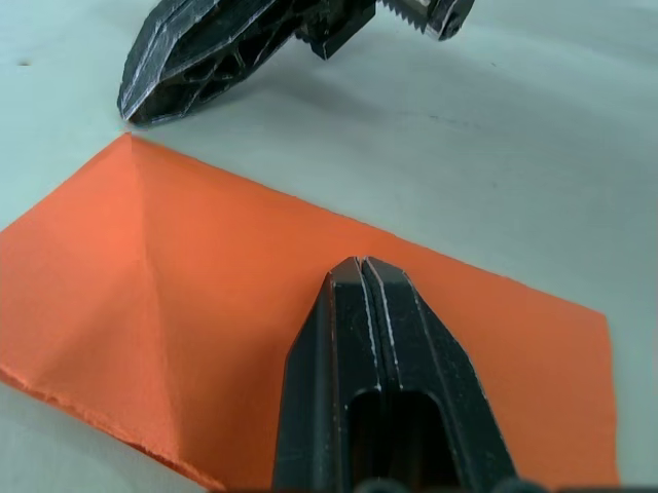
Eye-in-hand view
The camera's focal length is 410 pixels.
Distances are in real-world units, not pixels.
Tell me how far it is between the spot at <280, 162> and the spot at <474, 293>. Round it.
7cm.

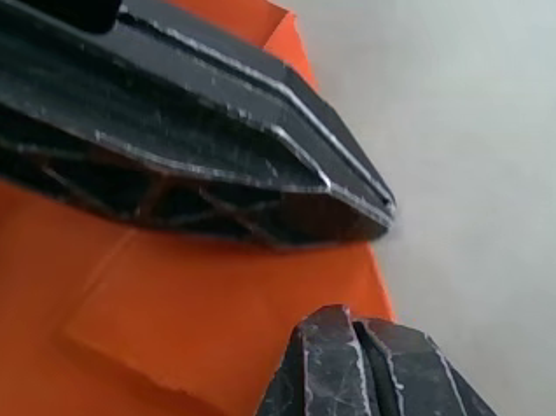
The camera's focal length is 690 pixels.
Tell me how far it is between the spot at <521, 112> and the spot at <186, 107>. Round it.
6cm.

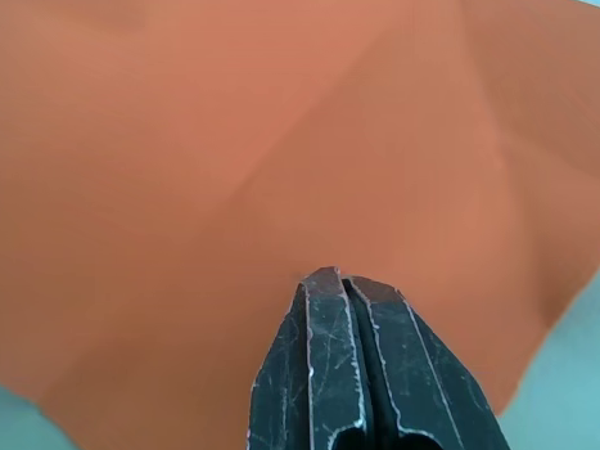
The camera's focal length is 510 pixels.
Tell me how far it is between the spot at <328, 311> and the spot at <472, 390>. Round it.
2cm.

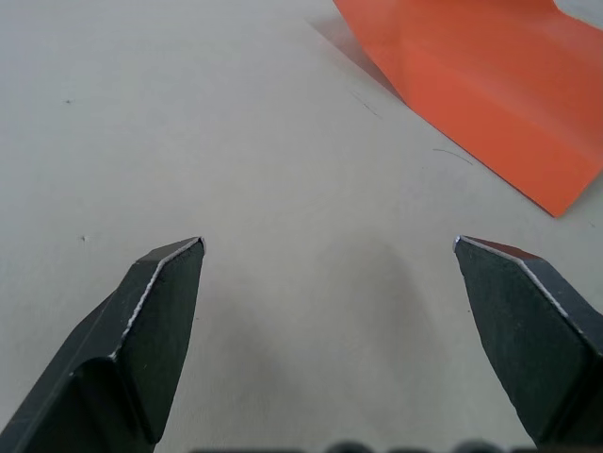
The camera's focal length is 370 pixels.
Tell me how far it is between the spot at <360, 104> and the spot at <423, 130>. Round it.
4cm.

